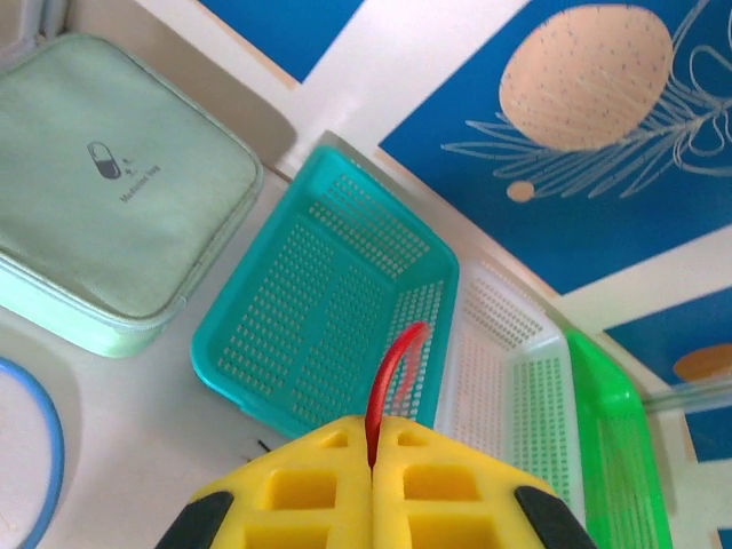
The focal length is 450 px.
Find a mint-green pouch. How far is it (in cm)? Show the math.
Pixel: (128, 189)
Edge pixels: (10, 308), (166, 82)
Size in pixels = sqrt((166 - 10)**2 + (308 - 82)**2) = 275 px
Actual size ~ 26.2 cm
Depth = focal length * actual size / size in pixels = 450 * 26.2 / 275 = 42.9 cm
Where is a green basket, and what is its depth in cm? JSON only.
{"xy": [623, 496], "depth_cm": 77.7}
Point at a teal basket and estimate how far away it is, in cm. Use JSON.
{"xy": [344, 268], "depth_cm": 64.4}
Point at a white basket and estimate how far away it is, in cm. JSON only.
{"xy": [507, 399], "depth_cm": 74.1}
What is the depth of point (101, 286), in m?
0.35
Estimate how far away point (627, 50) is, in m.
0.46
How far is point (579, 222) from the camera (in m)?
0.64
